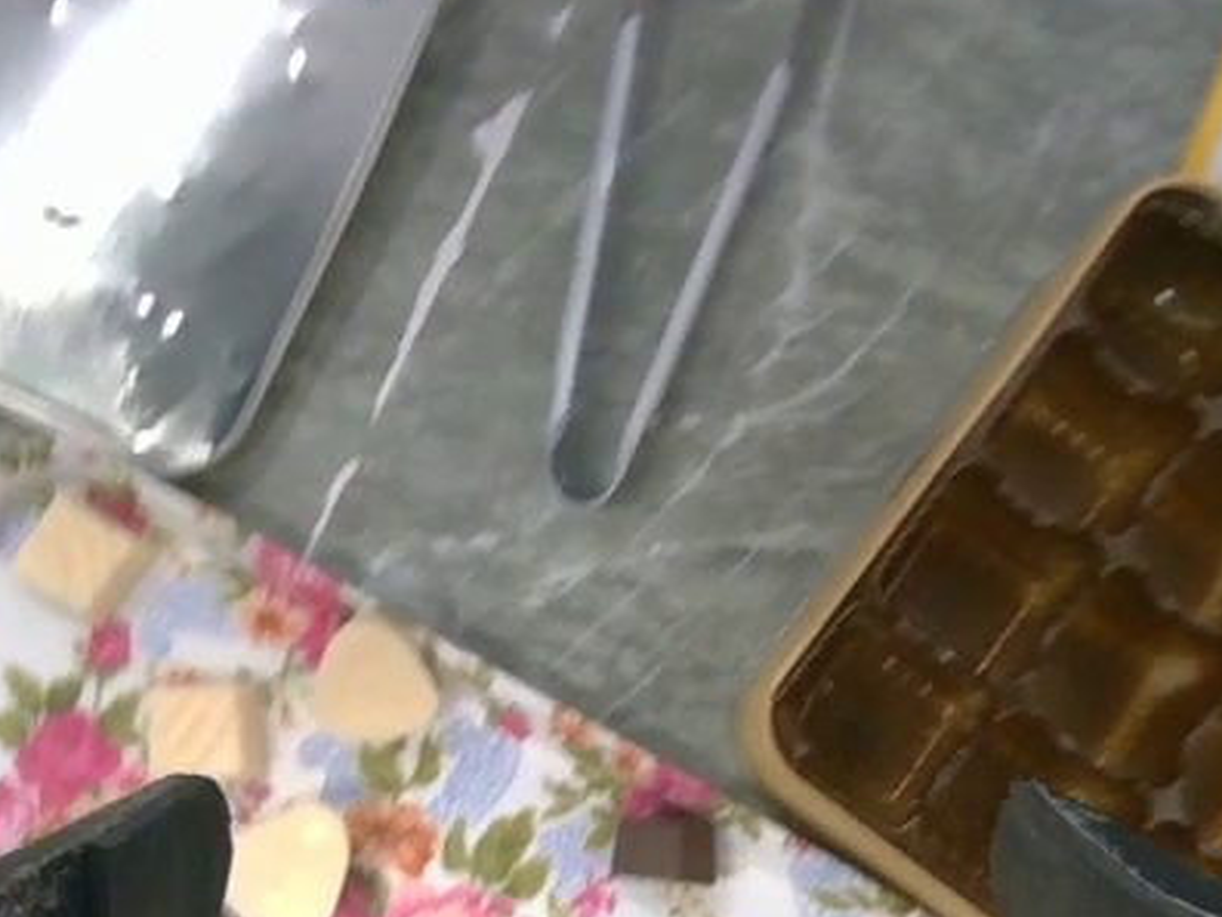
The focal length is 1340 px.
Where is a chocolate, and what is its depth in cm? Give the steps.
Pixel: (668, 838)
Opposite edges: (617, 839), (718, 851)
Apparent size = √((718 - 617)² + (851 - 839)²) = 102 px
Actual size ≈ 2.6 cm
Distance from the camera = focal length × actual size / apparent size = 1340 × 2.6 / 102 = 34.2 cm
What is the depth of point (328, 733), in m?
0.349
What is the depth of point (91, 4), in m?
0.364
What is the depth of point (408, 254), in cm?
36.7
